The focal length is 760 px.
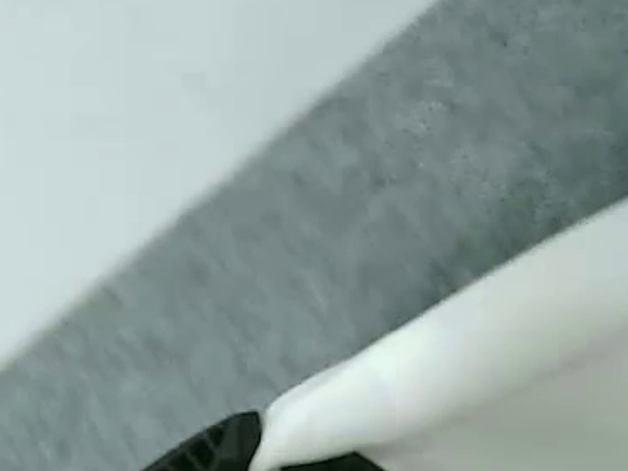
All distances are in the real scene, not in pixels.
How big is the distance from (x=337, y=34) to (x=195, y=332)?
117mm

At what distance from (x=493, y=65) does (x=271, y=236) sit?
0.095m

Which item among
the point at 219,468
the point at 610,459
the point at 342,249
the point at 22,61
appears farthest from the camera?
the point at 342,249

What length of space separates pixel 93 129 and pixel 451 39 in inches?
5.01

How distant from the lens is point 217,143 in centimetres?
28.6

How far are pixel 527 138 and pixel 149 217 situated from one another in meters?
0.141

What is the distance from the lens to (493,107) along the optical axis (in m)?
0.257

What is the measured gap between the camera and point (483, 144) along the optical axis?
252 millimetres

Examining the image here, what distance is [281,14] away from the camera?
0.263 meters

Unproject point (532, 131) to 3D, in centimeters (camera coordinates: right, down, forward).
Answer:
(6.9, -3.3, 24.7)

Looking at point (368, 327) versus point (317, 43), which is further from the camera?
point (317, 43)

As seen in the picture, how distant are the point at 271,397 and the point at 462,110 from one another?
0.377 feet

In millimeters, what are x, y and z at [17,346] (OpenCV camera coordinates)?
(-119, 45, 306)

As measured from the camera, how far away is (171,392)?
0.866 feet

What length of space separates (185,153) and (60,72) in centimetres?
5.6

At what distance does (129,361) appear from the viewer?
0.278 meters

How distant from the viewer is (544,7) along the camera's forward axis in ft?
0.871

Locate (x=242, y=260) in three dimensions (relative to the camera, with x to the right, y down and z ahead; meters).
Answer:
(-0.026, 0.009, 0.276)

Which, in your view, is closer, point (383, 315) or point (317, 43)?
point (383, 315)

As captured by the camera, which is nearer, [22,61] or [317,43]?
[22,61]

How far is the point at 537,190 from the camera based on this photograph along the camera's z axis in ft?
0.775

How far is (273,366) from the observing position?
250 millimetres

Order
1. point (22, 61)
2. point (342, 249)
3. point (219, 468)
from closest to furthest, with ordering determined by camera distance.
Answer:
point (219, 468) < point (22, 61) < point (342, 249)
